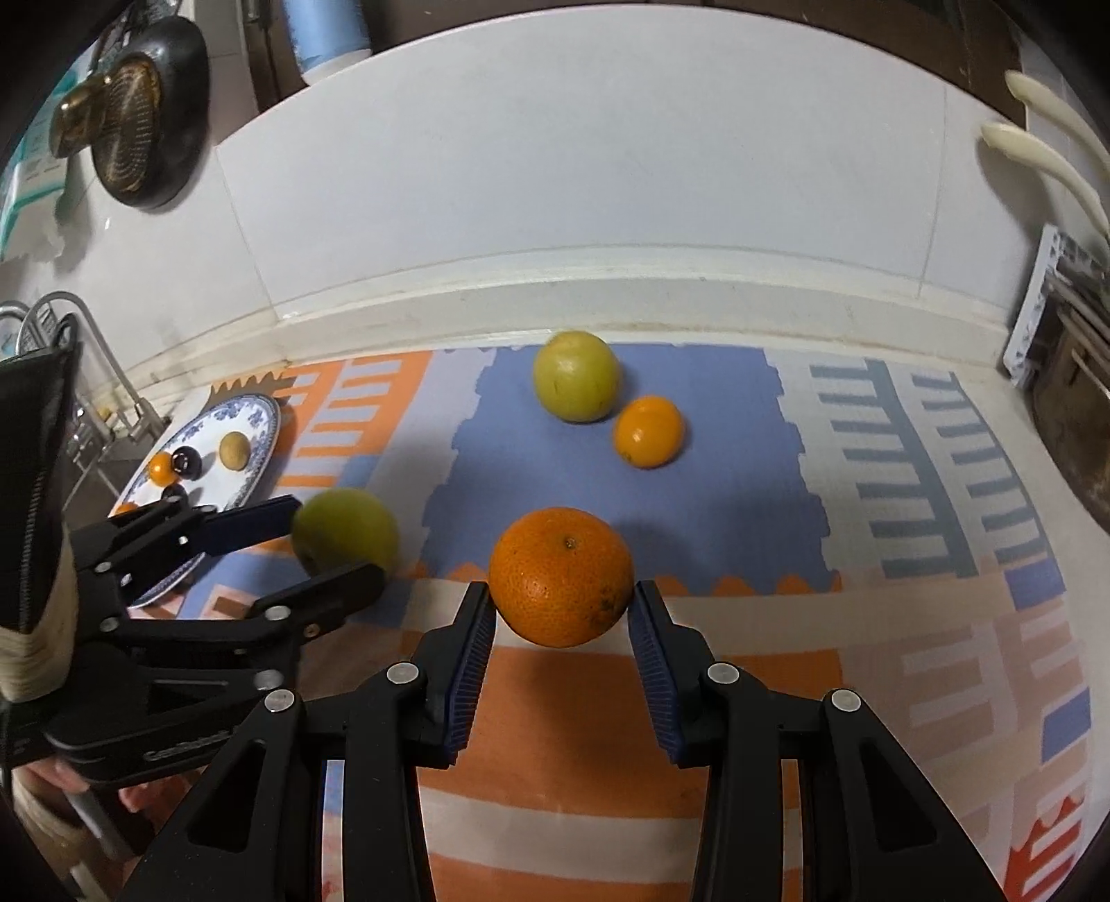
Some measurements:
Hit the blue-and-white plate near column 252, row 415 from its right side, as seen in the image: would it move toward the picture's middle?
no
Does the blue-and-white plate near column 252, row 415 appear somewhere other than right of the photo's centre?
yes
